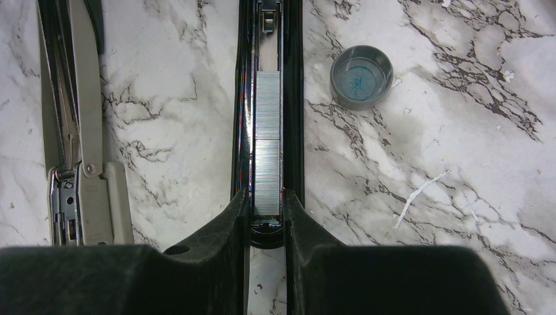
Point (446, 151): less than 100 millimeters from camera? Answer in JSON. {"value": false}
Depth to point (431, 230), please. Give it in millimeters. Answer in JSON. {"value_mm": 153}
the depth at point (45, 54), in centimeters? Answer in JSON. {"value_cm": 16.2}
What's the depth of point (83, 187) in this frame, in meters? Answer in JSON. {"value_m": 0.153}
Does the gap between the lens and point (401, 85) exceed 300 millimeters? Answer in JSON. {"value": false}
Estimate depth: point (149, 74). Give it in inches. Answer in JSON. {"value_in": 7.2}
